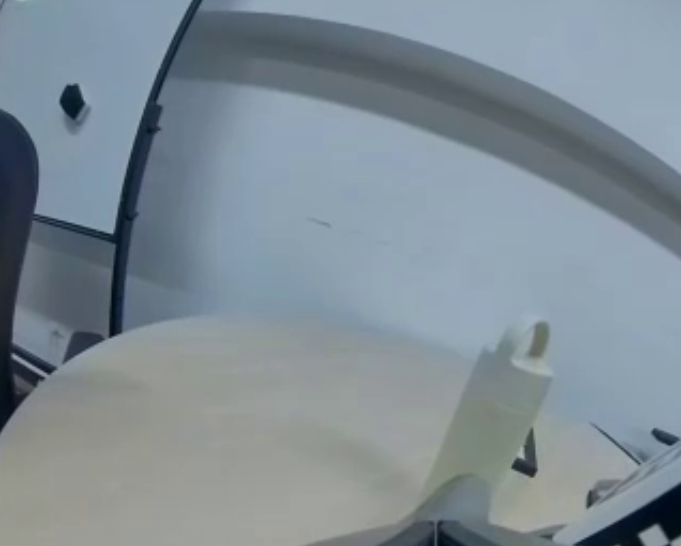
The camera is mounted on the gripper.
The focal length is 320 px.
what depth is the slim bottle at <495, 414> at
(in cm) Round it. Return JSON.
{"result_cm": 19}
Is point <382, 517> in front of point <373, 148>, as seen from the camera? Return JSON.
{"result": true}
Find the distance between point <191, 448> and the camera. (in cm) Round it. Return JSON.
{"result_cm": 28}
